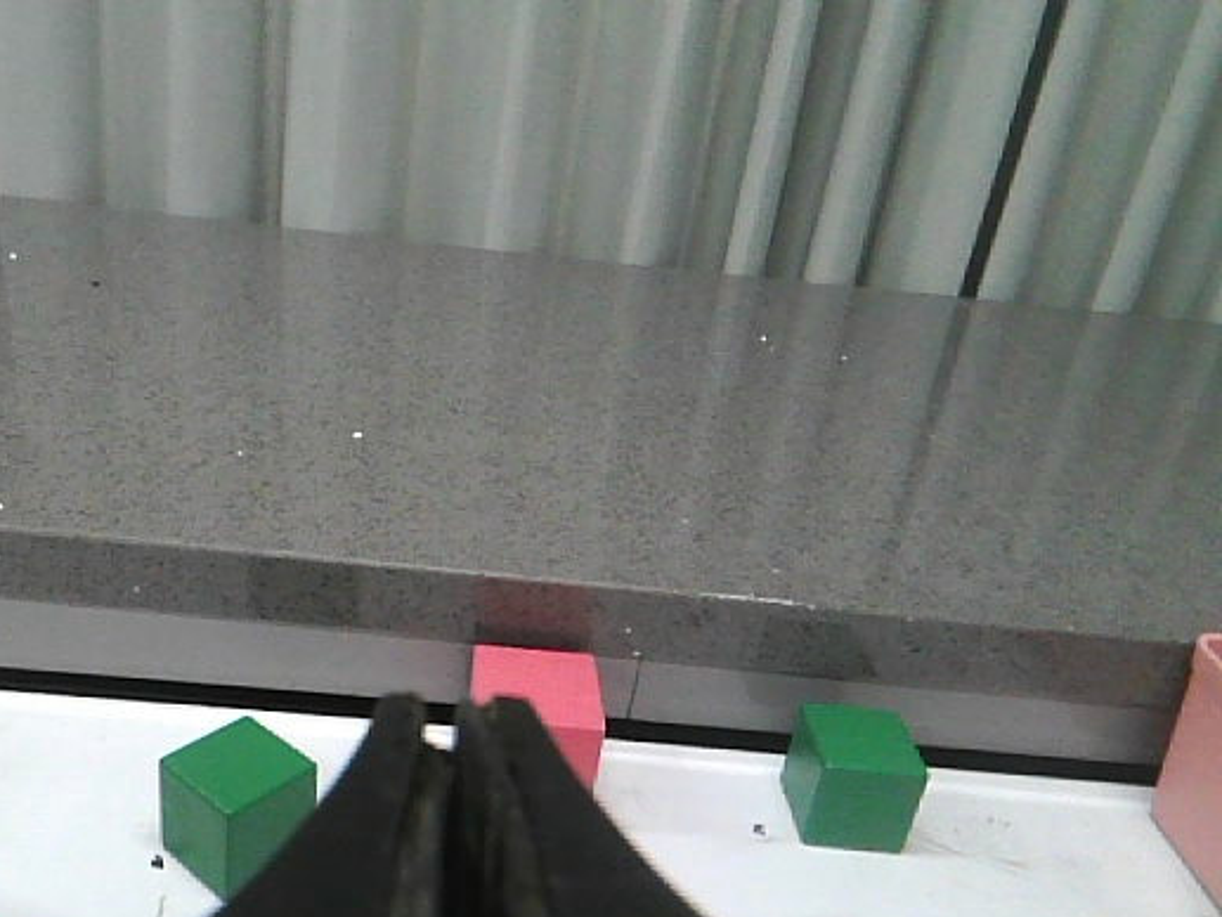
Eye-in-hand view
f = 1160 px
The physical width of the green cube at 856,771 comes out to 6.7 centimetres.
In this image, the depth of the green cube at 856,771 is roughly 53.1 centimetres.
